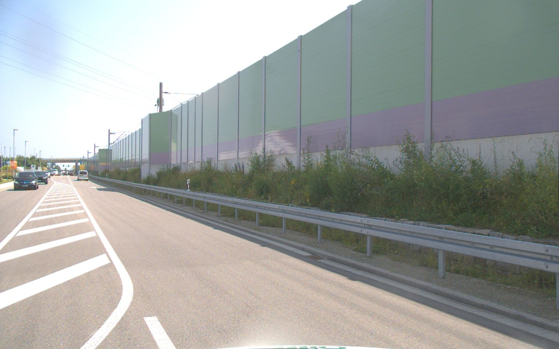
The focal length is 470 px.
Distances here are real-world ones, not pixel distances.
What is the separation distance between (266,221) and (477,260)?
7.83m

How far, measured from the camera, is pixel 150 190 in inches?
1433

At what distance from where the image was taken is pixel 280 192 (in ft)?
57.3

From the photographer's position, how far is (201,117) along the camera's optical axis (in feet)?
108

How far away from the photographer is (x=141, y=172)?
50719 mm

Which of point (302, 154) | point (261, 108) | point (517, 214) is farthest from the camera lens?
point (261, 108)

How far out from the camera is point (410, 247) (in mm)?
10253

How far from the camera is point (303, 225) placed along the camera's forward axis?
45.1ft

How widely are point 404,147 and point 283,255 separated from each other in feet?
18.2

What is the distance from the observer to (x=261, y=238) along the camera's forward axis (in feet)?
39.1

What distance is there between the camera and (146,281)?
6731 mm

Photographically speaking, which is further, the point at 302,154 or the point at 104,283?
the point at 302,154

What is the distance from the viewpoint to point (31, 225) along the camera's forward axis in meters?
14.3

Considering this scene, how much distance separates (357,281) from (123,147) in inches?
2899

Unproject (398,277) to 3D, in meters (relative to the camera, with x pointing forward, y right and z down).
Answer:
(7.59, 1.85, 1.63)

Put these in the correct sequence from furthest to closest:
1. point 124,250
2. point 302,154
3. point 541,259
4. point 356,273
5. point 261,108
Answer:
point 261,108 → point 302,154 → point 124,250 → point 356,273 → point 541,259

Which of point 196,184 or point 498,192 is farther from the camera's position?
point 196,184

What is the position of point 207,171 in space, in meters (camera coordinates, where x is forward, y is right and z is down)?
(26.64, -4.35, 0.00)

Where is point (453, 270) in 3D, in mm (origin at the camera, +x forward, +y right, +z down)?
(7877, 2834, 1574)

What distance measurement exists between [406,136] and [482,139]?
1.71 metres

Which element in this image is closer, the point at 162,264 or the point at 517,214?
the point at 162,264

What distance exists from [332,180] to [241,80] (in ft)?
45.5

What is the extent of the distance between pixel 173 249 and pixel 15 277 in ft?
10.3
